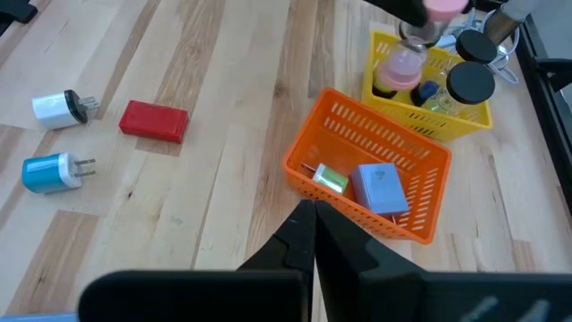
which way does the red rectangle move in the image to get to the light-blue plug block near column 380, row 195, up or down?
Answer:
down
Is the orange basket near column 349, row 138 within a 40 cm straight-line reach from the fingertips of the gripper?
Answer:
yes
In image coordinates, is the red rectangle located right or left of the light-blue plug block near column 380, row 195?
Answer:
left
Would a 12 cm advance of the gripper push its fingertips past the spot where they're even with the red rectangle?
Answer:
no
